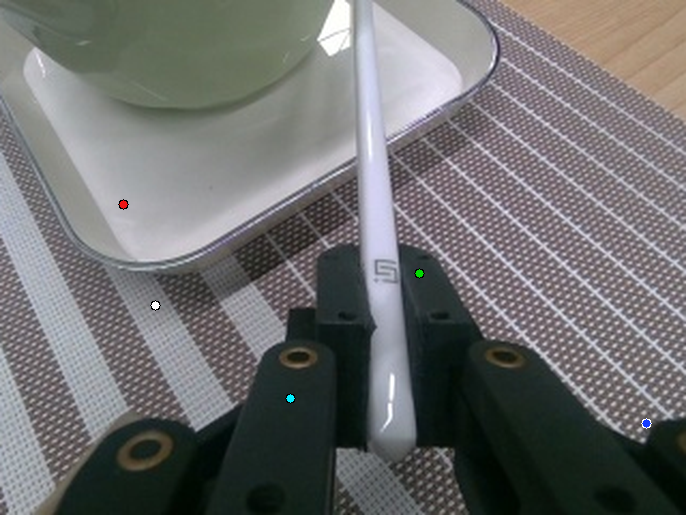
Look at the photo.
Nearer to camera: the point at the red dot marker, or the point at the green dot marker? The point at the green dot marker.
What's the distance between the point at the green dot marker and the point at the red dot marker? 10.3 cm.
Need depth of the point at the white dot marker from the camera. 13.3 cm.
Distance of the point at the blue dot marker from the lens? 11.9 cm.
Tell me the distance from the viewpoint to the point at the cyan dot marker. 6.3 cm.
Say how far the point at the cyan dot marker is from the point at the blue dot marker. 10.3 cm.
